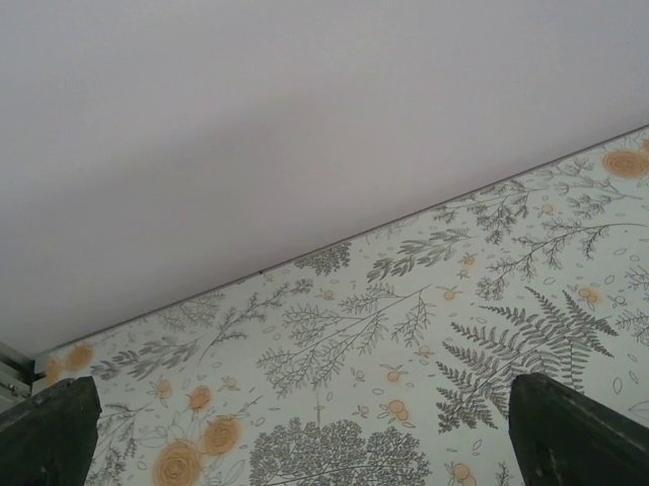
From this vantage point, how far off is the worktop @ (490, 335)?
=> Approx. 0.363 meters
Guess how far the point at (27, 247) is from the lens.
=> Approx. 0.345 meters
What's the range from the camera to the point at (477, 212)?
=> Approx. 0.442 meters
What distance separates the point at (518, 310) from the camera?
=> Approx. 0.372 meters
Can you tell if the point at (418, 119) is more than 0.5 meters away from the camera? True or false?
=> False
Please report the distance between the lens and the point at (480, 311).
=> Approx. 0.377 meters
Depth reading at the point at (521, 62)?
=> Approx. 0.374 meters
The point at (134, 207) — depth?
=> Approx. 0.352 meters
